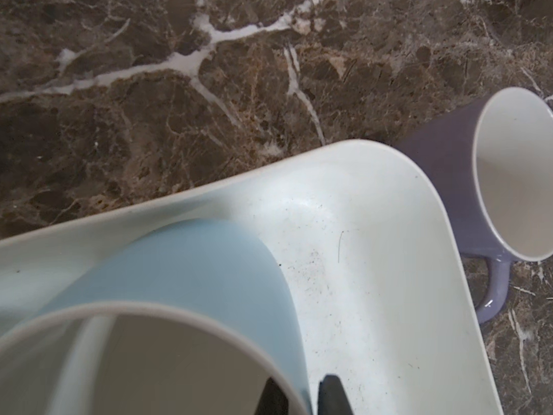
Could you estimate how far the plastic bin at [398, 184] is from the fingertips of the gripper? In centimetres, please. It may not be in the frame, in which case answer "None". roughly 10.8 centimeters
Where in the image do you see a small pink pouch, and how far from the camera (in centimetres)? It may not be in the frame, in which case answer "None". None
